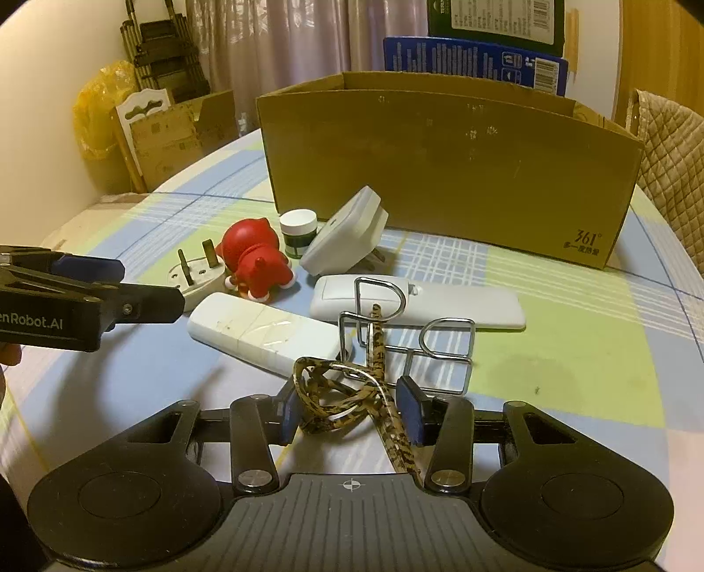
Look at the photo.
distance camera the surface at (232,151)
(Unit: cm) 53.7cm
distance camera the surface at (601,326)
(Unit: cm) 19.4cm
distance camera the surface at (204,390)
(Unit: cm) 17.7cm
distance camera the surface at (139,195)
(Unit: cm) 116.6cm
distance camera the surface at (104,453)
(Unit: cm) 5.2cm
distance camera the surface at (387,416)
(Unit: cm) 12.6cm
